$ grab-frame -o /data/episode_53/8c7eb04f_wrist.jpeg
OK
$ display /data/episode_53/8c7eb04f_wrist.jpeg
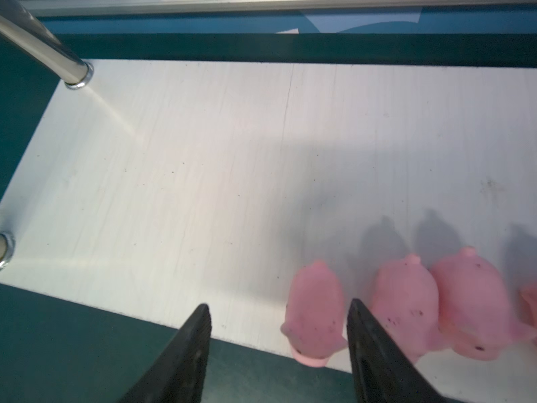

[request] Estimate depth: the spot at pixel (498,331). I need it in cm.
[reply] 10.6 centimetres.
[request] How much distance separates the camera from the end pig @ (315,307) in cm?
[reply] 11.7 centimetres.
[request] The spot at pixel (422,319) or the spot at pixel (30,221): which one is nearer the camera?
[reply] The spot at pixel (422,319).
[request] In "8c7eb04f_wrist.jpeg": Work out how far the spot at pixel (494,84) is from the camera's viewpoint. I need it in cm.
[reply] 15.6 centimetres.
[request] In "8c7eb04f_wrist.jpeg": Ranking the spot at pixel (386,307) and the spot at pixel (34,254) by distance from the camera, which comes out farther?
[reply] The spot at pixel (34,254).
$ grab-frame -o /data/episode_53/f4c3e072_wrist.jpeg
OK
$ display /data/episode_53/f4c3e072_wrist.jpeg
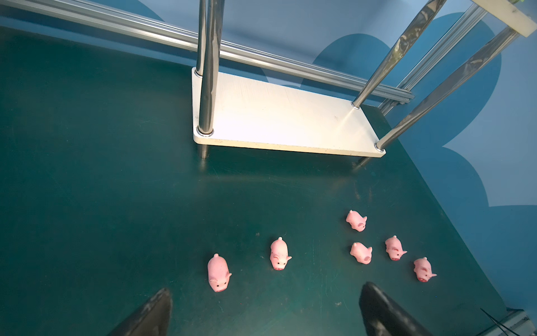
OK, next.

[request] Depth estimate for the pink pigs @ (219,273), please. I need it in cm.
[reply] 27.8 centimetres.
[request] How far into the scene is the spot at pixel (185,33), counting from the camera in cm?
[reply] 42.7 centimetres.
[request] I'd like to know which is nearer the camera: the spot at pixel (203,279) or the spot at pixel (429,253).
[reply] The spot at pixel (203,279).
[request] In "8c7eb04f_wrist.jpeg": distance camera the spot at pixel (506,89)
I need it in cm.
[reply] 15.4 centimetres.
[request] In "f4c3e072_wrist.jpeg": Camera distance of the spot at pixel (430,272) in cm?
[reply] 42.4 centimetres.
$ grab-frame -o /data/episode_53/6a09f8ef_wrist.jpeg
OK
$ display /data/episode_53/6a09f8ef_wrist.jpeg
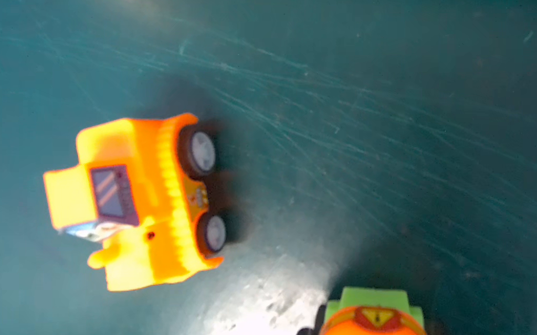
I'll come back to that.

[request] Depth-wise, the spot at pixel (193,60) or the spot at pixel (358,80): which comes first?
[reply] The spot at pixel (358,80).
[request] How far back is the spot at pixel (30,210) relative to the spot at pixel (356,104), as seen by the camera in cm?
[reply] 5.3 centimetres.
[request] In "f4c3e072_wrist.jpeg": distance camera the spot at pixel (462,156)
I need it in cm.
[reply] 58.9 centimetres.
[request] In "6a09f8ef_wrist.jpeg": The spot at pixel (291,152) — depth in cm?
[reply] 10.7 centimetres.
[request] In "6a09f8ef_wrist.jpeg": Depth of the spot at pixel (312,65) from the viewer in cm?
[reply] 10.2 centimetres.
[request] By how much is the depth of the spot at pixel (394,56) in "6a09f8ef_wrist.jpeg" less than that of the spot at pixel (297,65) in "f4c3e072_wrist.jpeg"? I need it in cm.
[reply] 43.7 centimetres.
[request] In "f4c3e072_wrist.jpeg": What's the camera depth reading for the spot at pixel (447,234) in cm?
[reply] 54.9 centimetres.
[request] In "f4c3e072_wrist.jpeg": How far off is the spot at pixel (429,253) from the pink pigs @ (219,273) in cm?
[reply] 53.9 centimetres.
